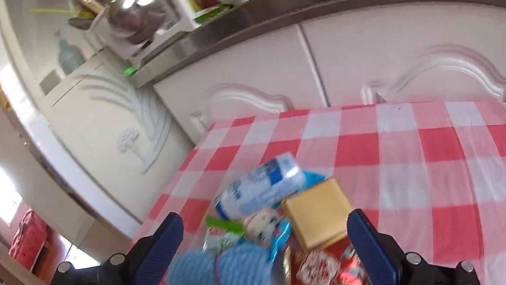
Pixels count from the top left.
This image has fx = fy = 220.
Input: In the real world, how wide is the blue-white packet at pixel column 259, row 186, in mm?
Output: 39 mm
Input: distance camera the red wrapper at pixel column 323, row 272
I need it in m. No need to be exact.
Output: 0.15 m
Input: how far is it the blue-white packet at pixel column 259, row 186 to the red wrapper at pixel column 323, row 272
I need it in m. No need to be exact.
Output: 0.10 m
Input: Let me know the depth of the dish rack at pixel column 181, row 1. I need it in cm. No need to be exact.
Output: 28 cm
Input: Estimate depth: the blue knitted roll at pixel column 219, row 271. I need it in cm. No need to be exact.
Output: 16 cm
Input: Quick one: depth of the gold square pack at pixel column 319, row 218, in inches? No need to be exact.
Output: 7 in
